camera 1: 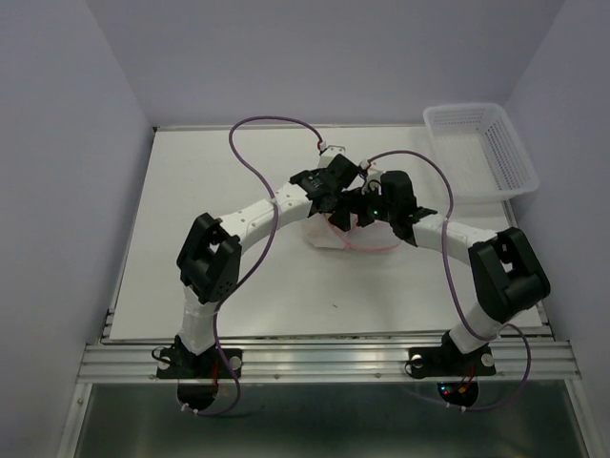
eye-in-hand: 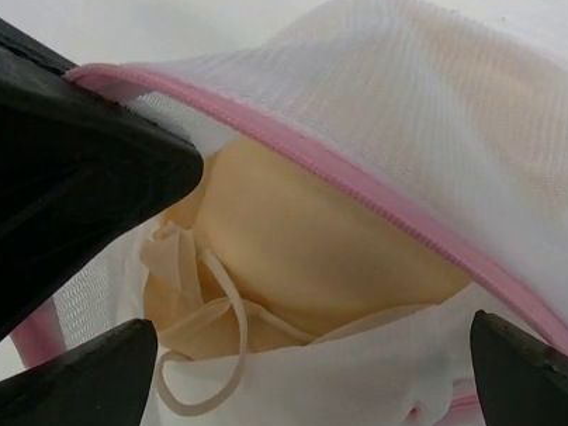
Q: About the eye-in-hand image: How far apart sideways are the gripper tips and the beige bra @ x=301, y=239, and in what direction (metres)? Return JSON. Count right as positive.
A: {"right_m": -0.005}
